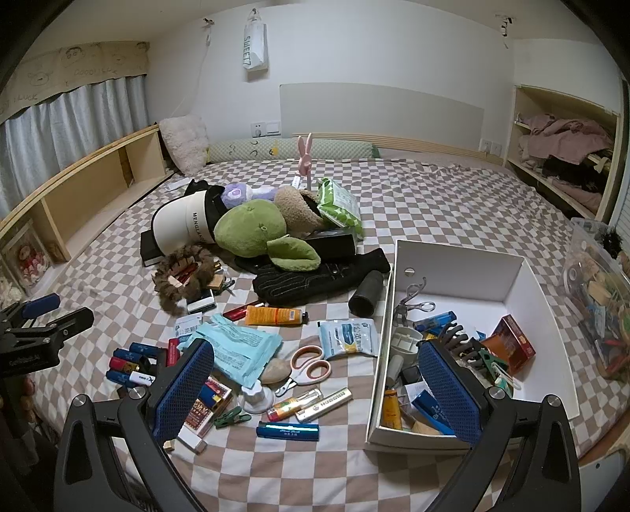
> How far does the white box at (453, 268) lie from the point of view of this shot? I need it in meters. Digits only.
0.393
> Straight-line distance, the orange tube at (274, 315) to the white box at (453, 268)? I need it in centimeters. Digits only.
33.1
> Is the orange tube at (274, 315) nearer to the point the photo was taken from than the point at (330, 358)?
no
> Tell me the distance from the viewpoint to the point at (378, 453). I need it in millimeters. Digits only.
238
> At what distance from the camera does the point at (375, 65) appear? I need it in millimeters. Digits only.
889
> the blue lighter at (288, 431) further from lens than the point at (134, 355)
no
